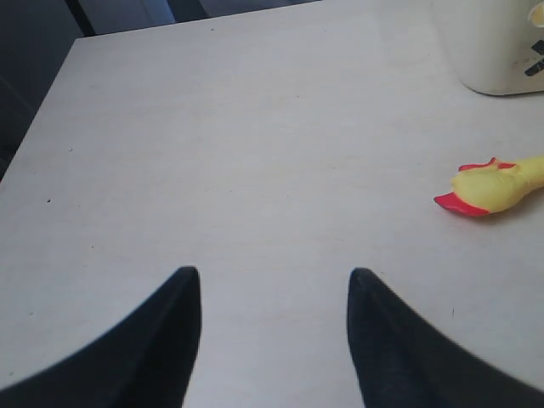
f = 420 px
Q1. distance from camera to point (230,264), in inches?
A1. 16.0

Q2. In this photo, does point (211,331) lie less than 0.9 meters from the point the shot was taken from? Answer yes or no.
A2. Yes.

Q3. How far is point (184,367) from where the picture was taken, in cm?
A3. 10.2

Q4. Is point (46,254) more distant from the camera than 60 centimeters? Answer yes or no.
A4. No.

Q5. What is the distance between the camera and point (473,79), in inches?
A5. 18.2

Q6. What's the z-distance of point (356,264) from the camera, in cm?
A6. 38.1

